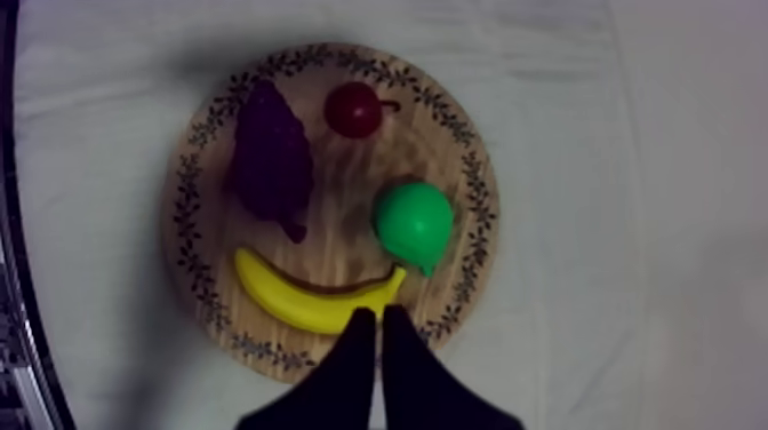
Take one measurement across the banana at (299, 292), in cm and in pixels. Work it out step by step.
Actual size ≈ 12.1 cm
Opposite edges: (243, 286), (387, 303)
Apparent size = √((387 − 243)² + (303 − 286)²) = 145 px
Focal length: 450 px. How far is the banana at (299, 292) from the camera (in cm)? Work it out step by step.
Depth = focal length × actual size ÷ apparent size = 450 × 12.1 ÷ 145 = 37.6 cm
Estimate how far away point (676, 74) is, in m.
0.455
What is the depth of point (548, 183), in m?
0.458
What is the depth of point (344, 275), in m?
0.384
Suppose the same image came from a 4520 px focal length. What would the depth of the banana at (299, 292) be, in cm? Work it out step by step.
Depth = focal length × actual size ÷ apparent size = 4520 × 12.1 ÷ 145 = 377.2 cm
